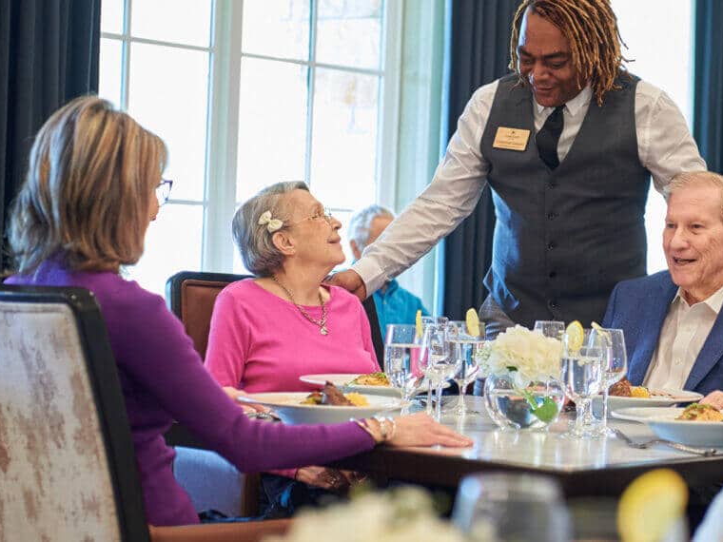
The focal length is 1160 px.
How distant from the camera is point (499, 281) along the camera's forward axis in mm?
3549

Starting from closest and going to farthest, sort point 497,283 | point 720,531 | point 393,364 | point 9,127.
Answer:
point 720,531
point 393,364
point 497,283
point 9,127

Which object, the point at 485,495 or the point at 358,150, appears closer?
the point at 485,495

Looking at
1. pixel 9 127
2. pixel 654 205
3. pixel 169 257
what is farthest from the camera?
pixel 654 205

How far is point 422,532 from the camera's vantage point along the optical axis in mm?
629

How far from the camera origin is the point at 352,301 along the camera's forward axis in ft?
10.3

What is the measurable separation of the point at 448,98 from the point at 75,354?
4.25m

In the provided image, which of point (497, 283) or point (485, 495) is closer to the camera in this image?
point (485, 495)

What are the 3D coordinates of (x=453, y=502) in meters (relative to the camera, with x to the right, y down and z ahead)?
(0.16, 0.41, 2.05)

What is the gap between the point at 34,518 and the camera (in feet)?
5.42

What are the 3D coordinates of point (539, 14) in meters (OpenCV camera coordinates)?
(0.49, -0.71, 3.19)

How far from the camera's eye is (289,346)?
114 inches

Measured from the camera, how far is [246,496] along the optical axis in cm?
268

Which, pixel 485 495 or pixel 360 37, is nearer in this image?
pixel 485 495

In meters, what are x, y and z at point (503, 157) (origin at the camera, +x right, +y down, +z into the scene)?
(0.43, -0.34, 3.45)

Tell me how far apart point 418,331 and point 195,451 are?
89cm

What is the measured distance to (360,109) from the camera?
583cm

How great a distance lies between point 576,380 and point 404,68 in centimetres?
398

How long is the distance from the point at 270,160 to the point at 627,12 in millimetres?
2519

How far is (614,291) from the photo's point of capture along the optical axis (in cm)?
312

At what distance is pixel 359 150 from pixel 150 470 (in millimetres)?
4162

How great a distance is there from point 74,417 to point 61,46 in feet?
10.4

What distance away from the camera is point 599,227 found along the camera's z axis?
133 inches
